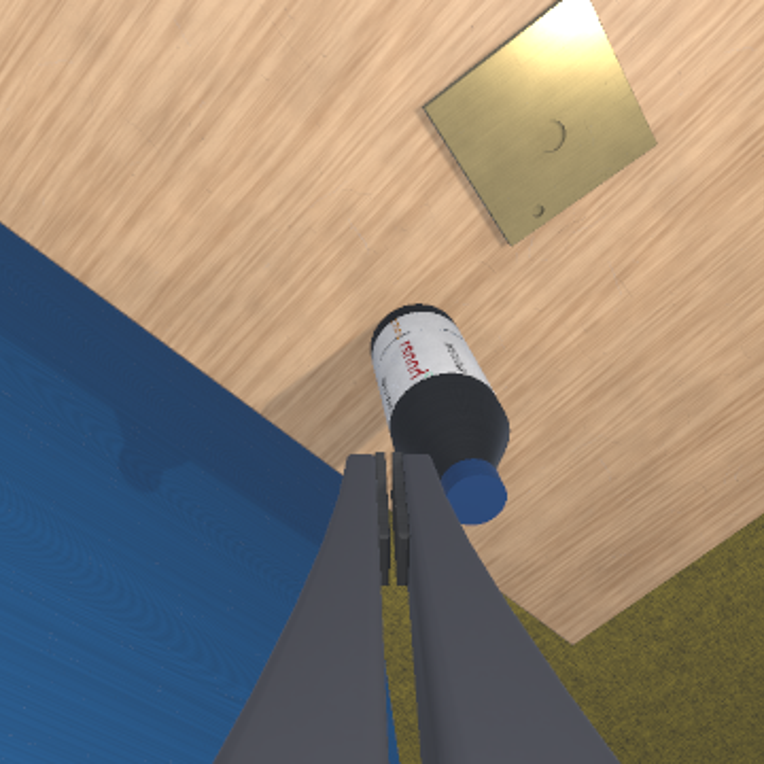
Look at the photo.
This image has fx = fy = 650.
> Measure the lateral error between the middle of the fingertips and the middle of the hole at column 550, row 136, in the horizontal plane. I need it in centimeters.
13.9
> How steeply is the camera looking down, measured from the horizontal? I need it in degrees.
61
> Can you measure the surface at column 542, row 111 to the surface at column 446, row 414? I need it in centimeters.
19.6
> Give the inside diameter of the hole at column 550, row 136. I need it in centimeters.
1.9
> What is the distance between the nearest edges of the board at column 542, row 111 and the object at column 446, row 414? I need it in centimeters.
6.2
